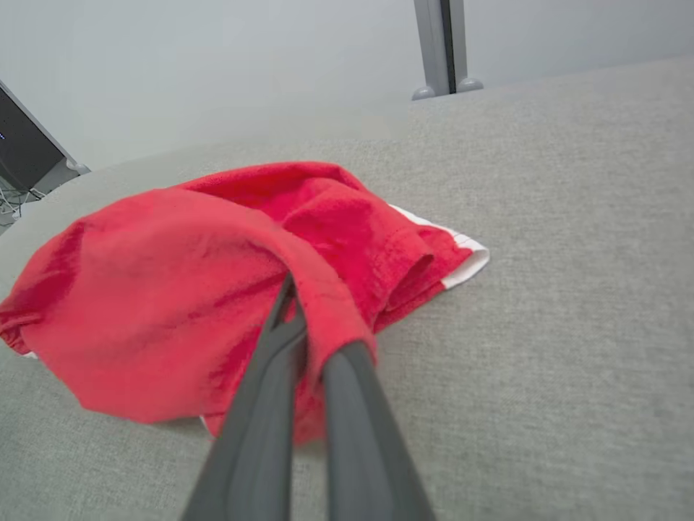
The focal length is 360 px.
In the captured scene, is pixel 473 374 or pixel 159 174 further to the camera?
pixel 159 174

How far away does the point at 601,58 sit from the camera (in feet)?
1.670

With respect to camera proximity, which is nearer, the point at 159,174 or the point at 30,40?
the point at 159,174

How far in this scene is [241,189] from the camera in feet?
0.778

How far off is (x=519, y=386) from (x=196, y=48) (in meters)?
0.733

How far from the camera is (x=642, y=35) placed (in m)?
0.478

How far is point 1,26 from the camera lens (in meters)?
0.654

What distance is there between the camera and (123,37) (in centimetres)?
62.9

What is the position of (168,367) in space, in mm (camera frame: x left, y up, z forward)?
(83, -49, 156)

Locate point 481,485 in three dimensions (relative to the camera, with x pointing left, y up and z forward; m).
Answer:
(-0.048, -0.080, 0.129)

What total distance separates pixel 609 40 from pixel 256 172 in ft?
1.792

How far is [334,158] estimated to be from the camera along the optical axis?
0.989ft

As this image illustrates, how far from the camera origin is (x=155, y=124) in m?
0.775

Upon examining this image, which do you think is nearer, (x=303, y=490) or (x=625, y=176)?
(x=303, y=490)

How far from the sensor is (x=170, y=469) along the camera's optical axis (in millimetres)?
162

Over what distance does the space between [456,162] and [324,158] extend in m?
0.112

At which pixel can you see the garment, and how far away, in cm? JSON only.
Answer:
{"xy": [163, 289], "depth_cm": 15.8}

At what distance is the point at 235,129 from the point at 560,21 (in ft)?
1.924
